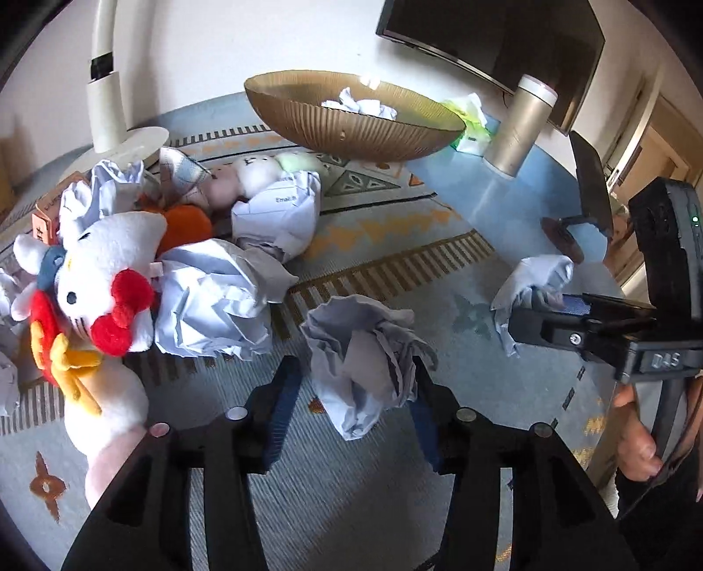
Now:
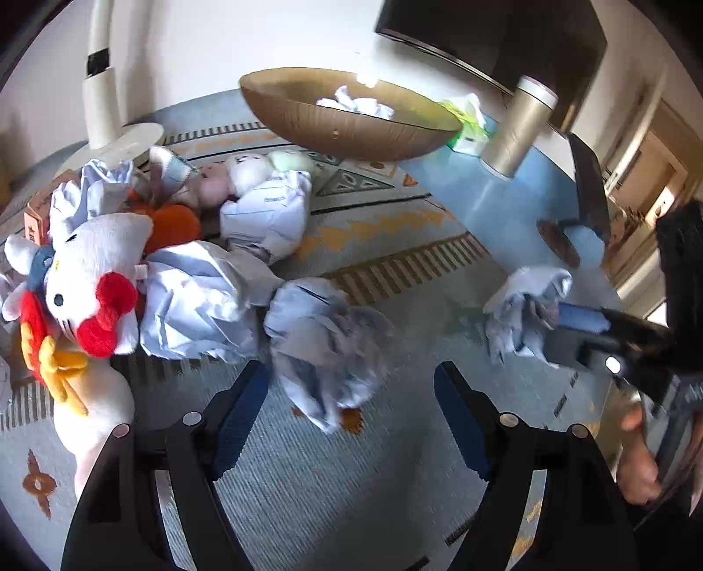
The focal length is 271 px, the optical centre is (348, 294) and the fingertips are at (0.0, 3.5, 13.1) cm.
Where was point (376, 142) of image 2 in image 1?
[382, 142]
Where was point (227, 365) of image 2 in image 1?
[242, 363]
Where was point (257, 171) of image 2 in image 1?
[267, 172]
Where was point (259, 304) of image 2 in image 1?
[274, 302]
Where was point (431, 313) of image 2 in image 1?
[440, 310]
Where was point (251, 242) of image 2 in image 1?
[263, 241]
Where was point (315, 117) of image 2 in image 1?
[321, 118]
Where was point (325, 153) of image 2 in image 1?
[331, 154]
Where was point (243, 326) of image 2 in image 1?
[259, 323]
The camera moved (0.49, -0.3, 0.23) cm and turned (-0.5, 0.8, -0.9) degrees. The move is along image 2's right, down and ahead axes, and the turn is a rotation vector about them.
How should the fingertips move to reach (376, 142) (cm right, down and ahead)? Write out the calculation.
Match in image 1: (382, 142)
Lens distortion: too large to triangulate
Depth ≈ 21.5 cm
Right of the camera ≈ 2.5 cm
Down from the camera ≈ -13.7 cm
Offset = (right, down, depth) − fingertips = (2.5, -13.7, 21.5) − (0.0, 3.5, 13.1) = (2.5, -17.2, 8.4) cm
Is that point where the fingertips would close? no
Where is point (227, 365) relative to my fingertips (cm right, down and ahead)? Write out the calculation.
Match in image 1: (242, 363)
Lens distortion: too large to triangulate
Depth ≈ 12.2 cm
Right of the camera ≈ -6.0 cm
Down from the camera ≈ 3.5 cm
Offset = (right, down, depth) − fingertips = (-6.0, 3.5, 12.2) − (0.0, 3.5, 13.1) = (-6.0, 0.0, -0.9) cm
Is that point where the fingertips would close? no
